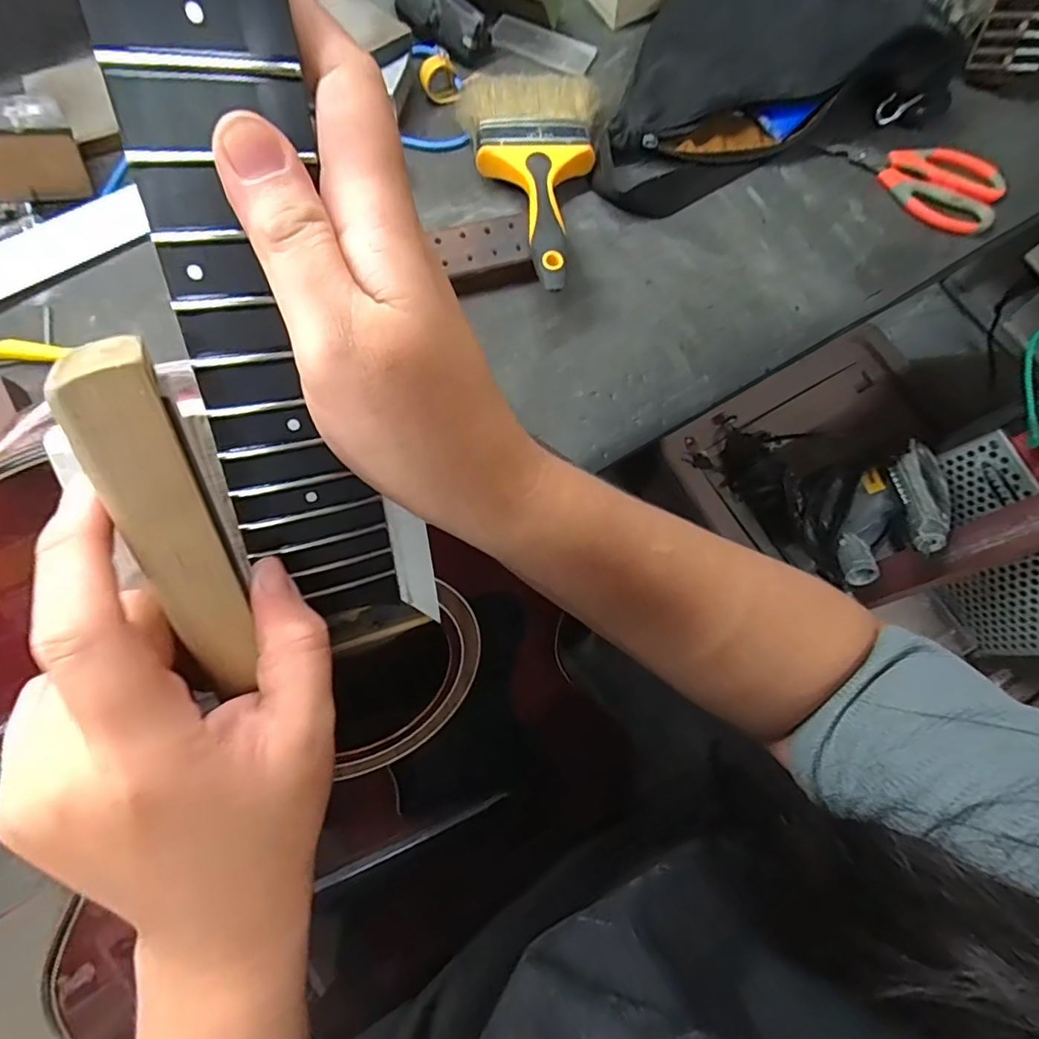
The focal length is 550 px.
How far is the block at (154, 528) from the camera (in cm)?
17.6
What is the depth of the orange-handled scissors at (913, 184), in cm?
49.3
